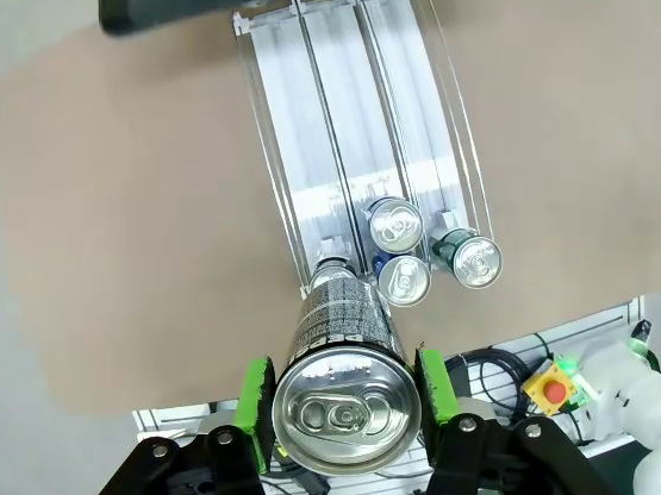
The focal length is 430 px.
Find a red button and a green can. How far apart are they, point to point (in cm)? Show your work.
Red button: at (555, 392), depth ≈ 61.5 cm
Green can: at (468, 254), depth ≈ 40.3 cm
Gap in the image plane ≈ 33.6 cm
Depth gap = 61.5 − 40.3 = 21.2 cm
Distance = √(gap in the image plane² + depth gap²) = √(33.6² + 21.2²) = 39.7 cm
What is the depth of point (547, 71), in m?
0.49
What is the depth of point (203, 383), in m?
0.60
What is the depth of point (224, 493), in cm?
8.6
